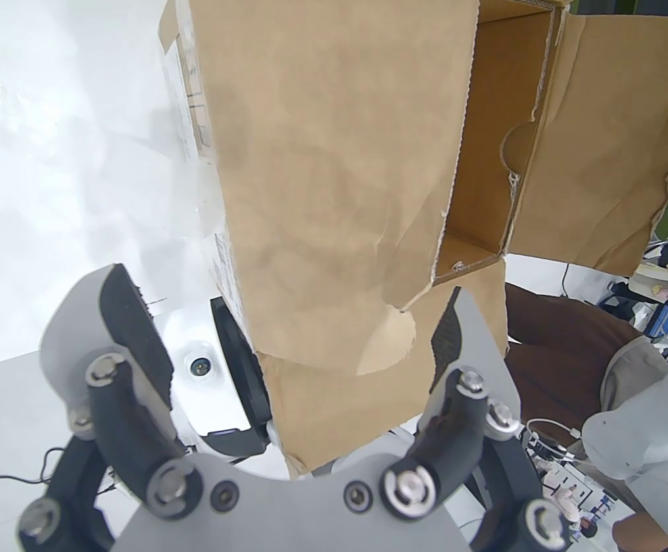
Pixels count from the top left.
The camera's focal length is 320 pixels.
Question: What's the distance to the spot at (219, 524) from the camera position, in cm? Format: JSON
Answer: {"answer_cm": 5.0}

Question: What's the distance to the spot at (16, 410) from the camera position, in cm? Format: JSON
Answer: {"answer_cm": 82.9}

Question: What's the distance to the spot at (89, 244) from the camera position, in cm? Format: JSON
Answer: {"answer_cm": 27.5}

